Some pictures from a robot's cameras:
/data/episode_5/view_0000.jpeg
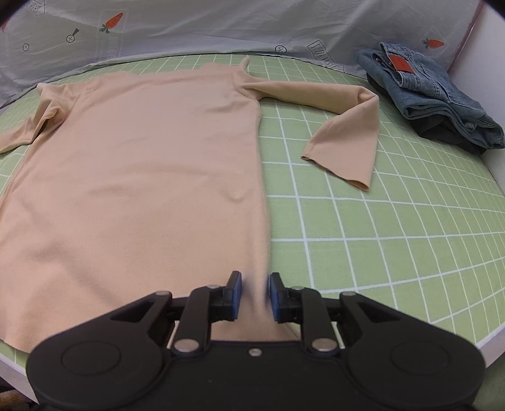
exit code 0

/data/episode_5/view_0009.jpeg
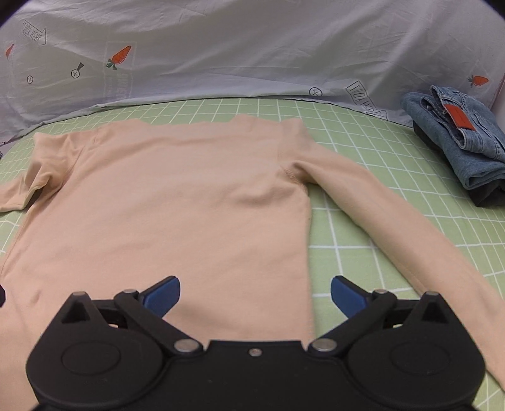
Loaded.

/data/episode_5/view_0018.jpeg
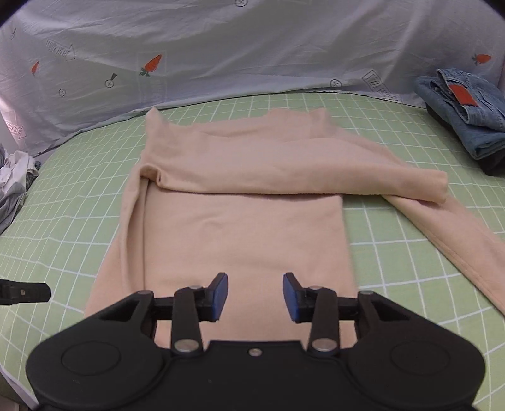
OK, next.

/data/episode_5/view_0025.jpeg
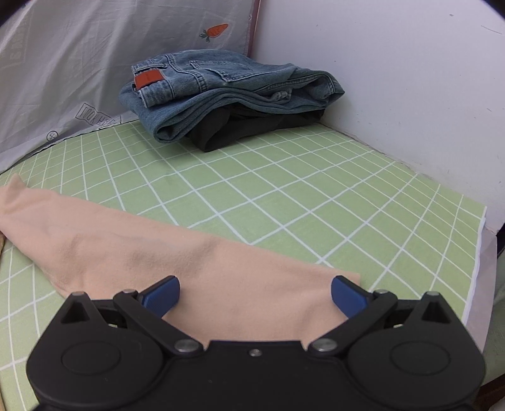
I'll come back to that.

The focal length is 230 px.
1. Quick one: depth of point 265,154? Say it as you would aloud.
thirty-two centimetres
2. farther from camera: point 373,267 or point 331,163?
point 331,163
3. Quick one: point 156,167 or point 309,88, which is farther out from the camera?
point 309,88
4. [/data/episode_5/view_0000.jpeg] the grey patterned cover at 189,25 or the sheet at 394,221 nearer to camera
the sheet
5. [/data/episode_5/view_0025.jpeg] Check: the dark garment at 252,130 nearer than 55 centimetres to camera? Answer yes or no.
yes
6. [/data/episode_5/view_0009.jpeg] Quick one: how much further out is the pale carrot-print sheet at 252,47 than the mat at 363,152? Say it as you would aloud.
seven centimetres
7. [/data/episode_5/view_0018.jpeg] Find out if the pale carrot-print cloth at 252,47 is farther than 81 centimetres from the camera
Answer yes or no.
no
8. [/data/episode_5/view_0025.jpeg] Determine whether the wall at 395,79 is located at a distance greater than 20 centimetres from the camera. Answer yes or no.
yes
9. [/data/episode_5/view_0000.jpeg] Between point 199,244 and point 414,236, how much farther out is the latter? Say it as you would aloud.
three centimetres
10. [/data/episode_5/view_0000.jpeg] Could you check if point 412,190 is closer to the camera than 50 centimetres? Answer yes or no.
yes
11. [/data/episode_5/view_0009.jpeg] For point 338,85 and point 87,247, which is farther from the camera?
point 338,85
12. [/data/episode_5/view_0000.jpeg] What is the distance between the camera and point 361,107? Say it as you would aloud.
twenty-eight centimetres
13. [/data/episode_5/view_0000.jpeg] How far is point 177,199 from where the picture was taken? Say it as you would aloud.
twenty centimetres
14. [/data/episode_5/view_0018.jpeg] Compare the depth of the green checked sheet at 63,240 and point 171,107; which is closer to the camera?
the green checked sheet at 63,240
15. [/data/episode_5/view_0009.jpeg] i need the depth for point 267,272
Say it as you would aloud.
nineteen centimetres
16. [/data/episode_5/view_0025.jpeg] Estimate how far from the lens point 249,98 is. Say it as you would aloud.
thirty-one centimetres
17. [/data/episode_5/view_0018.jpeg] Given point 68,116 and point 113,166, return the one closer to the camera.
point 113,166
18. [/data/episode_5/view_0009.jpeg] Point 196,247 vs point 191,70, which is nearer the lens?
point 196,247
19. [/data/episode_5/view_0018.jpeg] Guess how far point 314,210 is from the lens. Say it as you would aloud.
twenty-five centimetres
